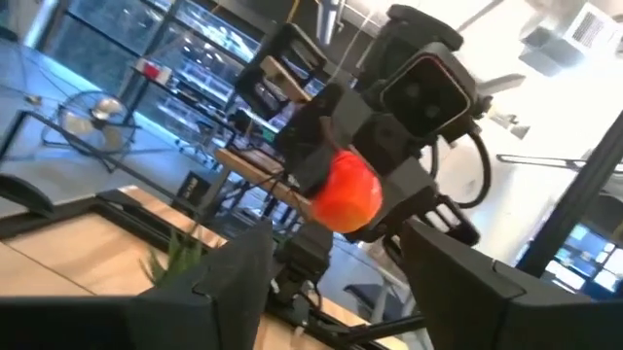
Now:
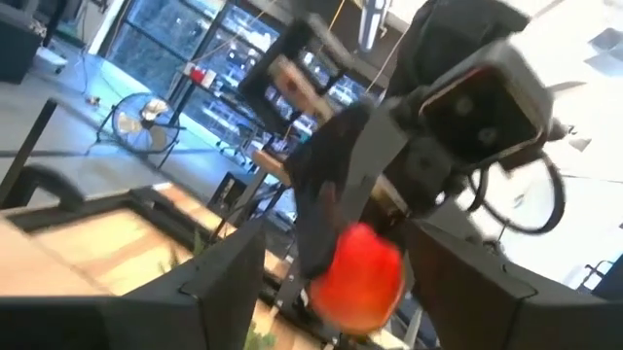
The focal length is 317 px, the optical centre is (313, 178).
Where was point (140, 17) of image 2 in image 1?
[83, 7]
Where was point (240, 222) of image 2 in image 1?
[207, 220]
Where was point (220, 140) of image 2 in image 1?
[179, 138]
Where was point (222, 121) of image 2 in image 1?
[180, 118]
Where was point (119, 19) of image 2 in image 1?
[58, 10]
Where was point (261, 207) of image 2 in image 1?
[225, 205]
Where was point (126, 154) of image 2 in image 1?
[76, 156]
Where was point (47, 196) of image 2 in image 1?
[13, 204]
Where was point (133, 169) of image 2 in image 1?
[86, 172]
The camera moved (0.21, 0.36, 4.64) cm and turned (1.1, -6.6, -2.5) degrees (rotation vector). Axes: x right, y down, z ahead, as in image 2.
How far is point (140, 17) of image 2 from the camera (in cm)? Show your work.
Same point in image 1: (83, 7)
Lens distortion: small
Without the rotation = (83, 7) rotated by (-1.1, 6.6, 2.5) degrees = (143, 18)
Disparity in x = 143 - 140 = 3 px, too small to triangulate
Depth by eye ≈ 435.5 cm
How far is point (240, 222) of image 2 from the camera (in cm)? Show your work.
Same point in image 1: (207, 220)
Lens distortion: small
Without the rotation = (207, 220) rotated by (-1.1, 6.6, 2.5) degrees = (244, 221)
Disparity in x = 244 - 240 = 4 px, too small to triangulate
Depth by eye ≈ 193.5 cm
